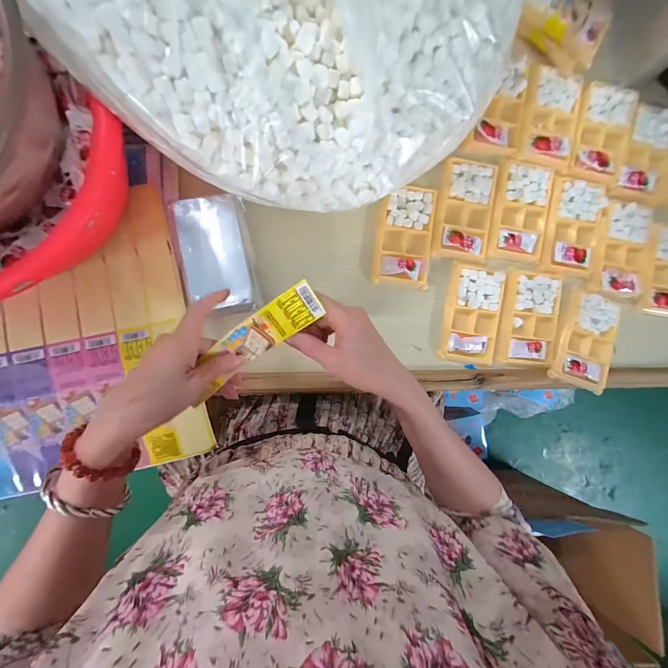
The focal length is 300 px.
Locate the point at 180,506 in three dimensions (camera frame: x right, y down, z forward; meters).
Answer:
(-0.122, 0.137, 0.242)

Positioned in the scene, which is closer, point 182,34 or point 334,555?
point 334,555

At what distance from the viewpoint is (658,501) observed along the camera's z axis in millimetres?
1102

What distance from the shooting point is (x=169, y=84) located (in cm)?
23.0

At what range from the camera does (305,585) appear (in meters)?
0.17

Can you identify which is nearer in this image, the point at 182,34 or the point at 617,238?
the point at 182,34

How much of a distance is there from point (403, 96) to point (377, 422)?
1.261 ft

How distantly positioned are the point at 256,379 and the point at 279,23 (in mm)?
336

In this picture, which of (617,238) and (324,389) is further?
(617,238)

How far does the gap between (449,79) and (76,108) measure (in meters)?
0.35

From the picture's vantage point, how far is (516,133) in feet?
1.38

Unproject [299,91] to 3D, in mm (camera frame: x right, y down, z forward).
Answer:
(-30, -211, 265)

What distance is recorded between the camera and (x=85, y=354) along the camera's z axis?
0.37 m

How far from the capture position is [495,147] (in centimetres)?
42.2

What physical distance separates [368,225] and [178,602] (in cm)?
41.4

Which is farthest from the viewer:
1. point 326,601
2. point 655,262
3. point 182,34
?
point 655,262

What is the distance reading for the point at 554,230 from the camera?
43.0 cm

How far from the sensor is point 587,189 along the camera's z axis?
43.2 centimetres

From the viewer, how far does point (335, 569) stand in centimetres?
18.7

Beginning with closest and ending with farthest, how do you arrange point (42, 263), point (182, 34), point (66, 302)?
point (182, 34) → point (42, 263) → point (66, 302)

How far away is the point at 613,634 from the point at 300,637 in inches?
45.63

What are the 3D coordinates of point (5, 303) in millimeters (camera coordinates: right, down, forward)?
(-389, -36, 361)

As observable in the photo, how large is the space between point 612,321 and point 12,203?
2.310 feet
